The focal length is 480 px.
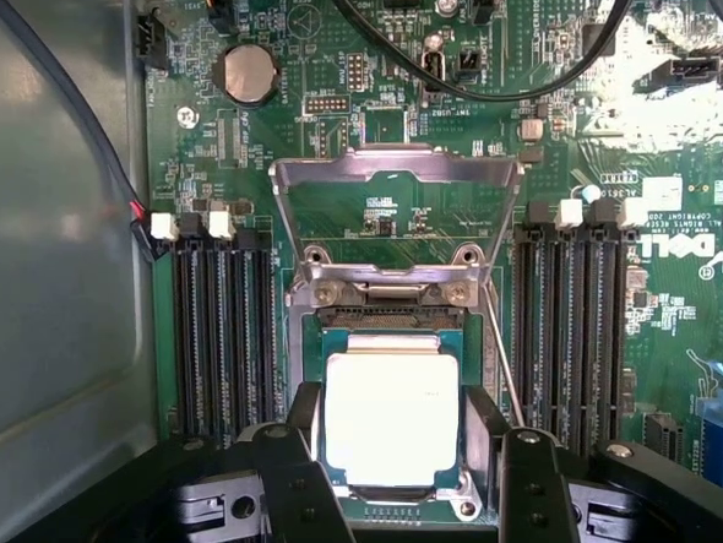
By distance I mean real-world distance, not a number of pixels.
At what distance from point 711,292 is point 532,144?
82 mm

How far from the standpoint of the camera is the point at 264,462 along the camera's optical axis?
95 millimetres

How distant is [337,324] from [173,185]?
3.21 inches

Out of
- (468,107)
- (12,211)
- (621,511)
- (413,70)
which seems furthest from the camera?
(468,107)

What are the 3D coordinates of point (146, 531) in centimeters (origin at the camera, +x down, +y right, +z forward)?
(4.6, -3.8, 8.5)

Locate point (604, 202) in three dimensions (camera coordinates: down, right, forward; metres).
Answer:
(-0.022, 0.078, 0.155)

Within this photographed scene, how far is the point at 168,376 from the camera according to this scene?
0.608 feet

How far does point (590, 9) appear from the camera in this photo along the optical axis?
167 mm

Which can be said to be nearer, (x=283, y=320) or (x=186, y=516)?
(x=186, y=516)

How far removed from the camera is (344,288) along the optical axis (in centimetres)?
17.4

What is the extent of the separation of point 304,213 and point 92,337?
82 mm

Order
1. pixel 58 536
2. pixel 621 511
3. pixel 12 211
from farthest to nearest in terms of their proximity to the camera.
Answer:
pixel 12 211 > pixel 621 511 > pixel 58 536

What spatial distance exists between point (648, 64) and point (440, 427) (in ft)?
0.47

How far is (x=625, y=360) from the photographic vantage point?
0.18 meters

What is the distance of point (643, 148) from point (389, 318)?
4.23 inches

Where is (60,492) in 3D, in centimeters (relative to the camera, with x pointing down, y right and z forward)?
(6.5, -8.8, 13.8)

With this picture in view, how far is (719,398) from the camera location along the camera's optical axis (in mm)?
164

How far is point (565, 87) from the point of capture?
6.67 inches

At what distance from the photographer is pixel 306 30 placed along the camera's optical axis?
0.569 ft

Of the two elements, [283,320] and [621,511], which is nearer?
[621,511]

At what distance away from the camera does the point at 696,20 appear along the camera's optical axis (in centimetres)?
16.5

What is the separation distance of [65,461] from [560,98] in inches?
7.81

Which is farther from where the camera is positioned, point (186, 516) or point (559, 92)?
point (559, 92)
